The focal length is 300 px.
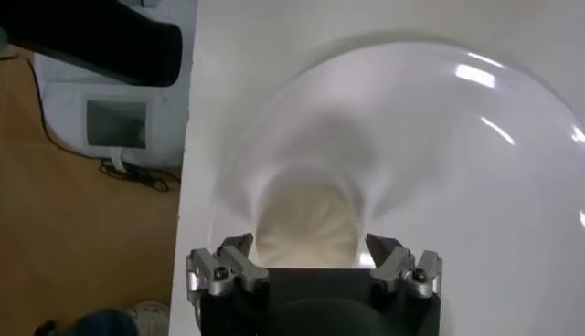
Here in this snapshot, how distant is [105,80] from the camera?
0.79 metres

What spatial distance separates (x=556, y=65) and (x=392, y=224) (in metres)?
0.20

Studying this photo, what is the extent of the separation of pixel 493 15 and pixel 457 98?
0.09 meters

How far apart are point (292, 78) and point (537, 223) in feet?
0.79

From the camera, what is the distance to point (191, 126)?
271 millimetres

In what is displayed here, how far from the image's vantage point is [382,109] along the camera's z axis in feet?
0.82

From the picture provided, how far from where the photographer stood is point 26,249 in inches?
42.62

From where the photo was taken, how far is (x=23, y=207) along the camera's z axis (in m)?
1.09

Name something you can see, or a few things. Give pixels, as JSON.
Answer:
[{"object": "bun", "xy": [306, 228]}]

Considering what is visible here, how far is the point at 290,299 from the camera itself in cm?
14.3

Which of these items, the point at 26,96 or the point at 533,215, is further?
the point at 26,96

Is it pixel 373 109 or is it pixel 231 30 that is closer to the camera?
pixel 373 109

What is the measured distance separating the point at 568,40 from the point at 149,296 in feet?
4.04

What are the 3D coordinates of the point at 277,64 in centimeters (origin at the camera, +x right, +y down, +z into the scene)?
(-1.7, -9.4, 26.8)

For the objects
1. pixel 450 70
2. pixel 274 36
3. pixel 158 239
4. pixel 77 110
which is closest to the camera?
pixel 450 70

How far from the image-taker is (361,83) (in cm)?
24.4

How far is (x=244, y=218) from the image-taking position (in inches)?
9.95

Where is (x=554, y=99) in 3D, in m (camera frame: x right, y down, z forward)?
(0.200, -0.054, 0.230)
